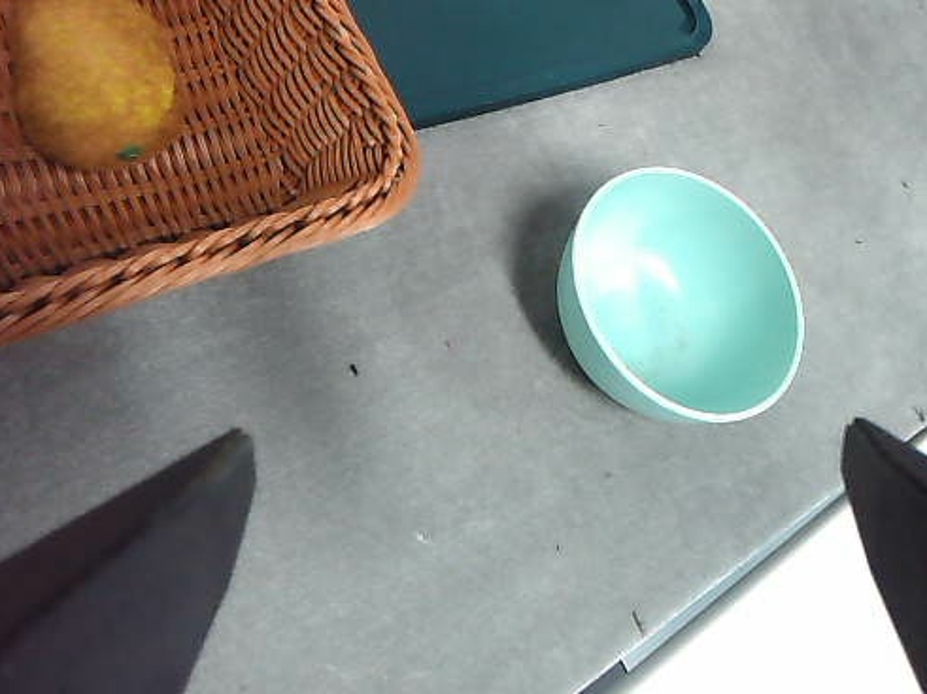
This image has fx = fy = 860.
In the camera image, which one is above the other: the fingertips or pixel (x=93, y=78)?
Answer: pixel (x=93, y=78)
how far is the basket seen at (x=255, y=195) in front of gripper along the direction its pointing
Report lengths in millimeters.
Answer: 236
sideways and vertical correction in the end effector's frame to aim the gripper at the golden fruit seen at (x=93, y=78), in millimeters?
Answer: left 159, up 20
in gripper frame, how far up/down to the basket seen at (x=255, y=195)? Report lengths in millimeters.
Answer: down 35
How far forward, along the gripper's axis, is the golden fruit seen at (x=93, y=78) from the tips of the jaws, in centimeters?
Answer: 19.2
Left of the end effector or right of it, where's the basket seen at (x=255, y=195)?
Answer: left
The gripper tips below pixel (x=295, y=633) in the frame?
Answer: no
